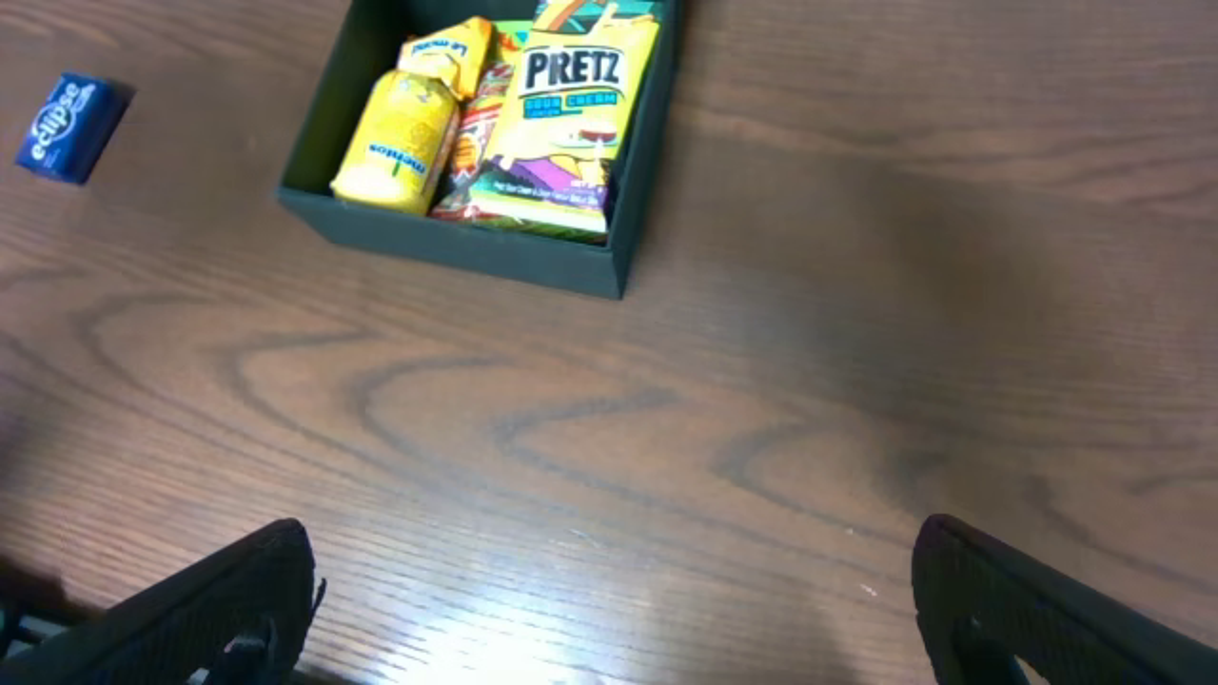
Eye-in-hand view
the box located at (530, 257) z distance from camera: 35.6 cm
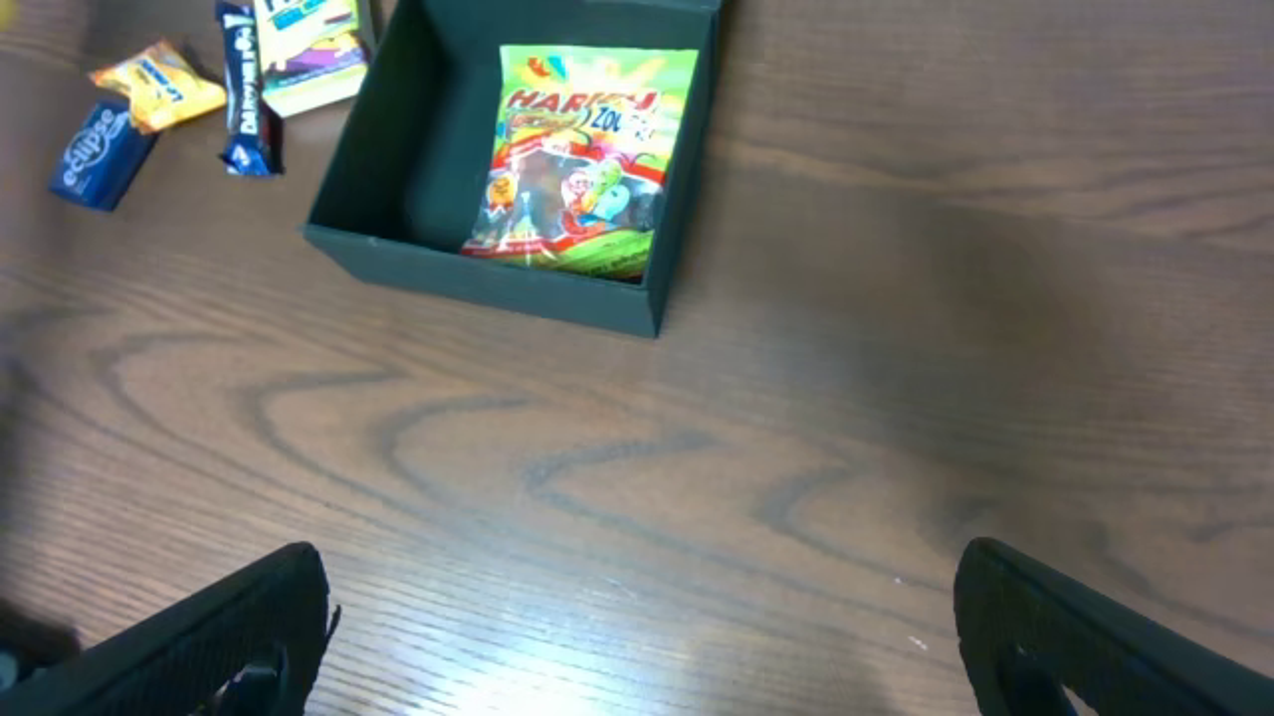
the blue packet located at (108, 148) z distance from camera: 44.9 cm
